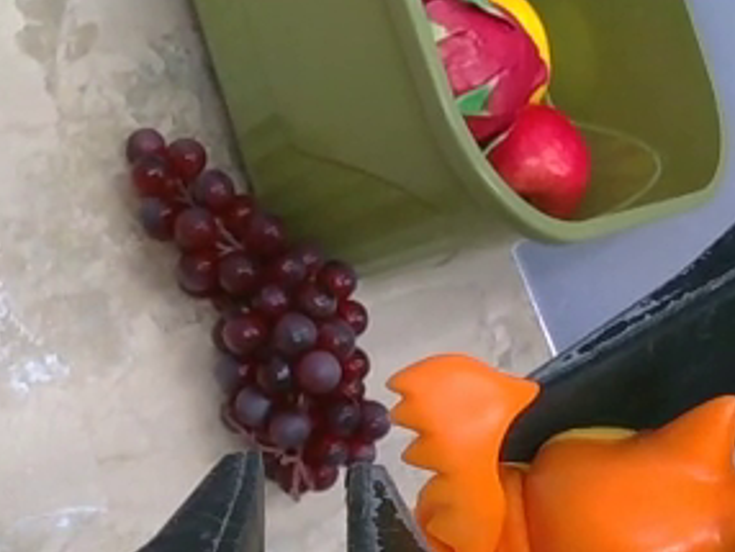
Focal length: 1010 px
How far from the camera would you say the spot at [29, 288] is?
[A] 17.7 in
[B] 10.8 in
A
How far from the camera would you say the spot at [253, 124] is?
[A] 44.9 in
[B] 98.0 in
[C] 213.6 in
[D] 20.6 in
D
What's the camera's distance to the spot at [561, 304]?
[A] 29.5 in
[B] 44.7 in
A
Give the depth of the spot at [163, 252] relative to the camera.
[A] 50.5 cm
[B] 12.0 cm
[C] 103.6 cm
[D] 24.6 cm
A
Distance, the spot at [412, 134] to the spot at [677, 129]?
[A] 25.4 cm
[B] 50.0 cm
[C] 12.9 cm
A
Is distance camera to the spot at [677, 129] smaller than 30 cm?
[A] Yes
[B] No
B
